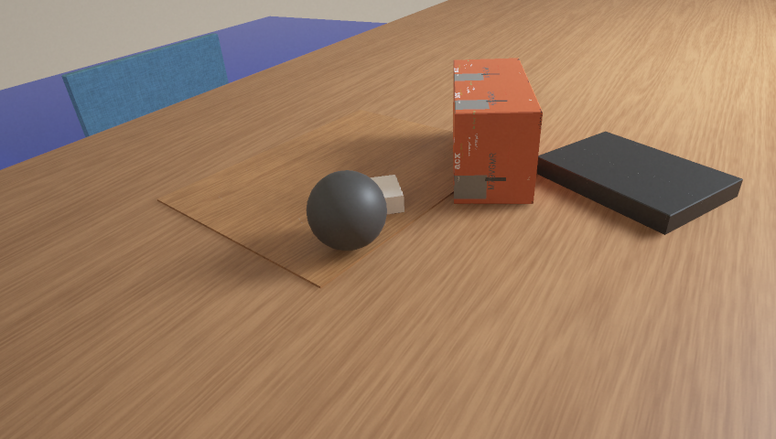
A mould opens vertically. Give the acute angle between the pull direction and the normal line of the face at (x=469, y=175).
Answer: About 90°
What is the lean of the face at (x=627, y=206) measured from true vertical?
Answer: About 0°
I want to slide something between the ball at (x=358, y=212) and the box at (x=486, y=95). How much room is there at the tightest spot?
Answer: About 7.9 cm
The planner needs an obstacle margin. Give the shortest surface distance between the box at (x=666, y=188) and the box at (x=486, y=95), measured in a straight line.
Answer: About 1.0 cm
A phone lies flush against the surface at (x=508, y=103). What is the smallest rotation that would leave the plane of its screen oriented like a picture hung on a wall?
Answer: About 90°
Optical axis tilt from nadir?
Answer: About 59°
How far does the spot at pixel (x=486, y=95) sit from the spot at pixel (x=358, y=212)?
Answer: About 18.0 cm
